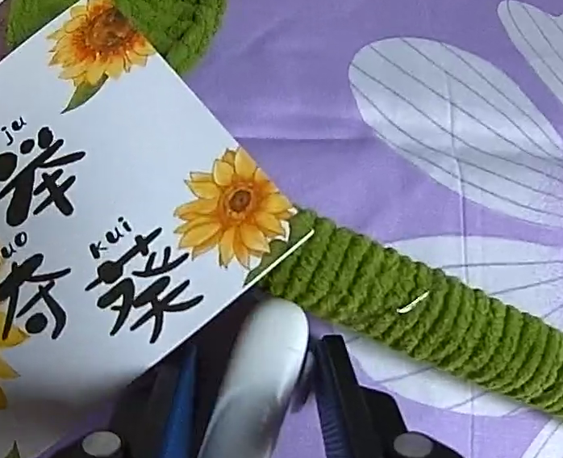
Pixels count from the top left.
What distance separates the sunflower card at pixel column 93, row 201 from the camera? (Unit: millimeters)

106 millimeters.

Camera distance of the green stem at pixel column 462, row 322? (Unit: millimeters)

108 millimeters.

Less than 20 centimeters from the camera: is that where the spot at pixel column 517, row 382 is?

Yes.

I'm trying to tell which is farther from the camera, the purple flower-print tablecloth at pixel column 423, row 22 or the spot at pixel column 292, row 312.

The purple flower-print tablecloth at pixel column 423, row 22.

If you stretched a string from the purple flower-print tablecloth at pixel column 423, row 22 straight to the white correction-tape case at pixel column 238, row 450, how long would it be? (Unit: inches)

6.1 inches.

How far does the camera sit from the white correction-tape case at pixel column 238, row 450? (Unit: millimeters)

99 millimeters.

